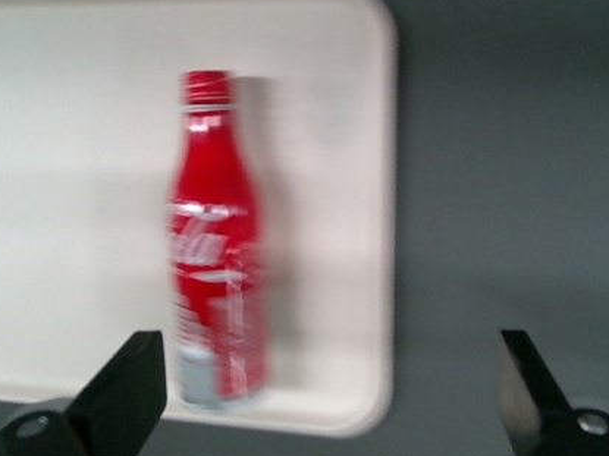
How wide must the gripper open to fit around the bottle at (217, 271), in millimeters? 47 mm
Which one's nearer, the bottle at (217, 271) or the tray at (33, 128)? The bottle
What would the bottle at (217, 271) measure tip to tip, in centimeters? 19.0 cm
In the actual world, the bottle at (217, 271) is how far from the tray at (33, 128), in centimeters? 16.6 cm
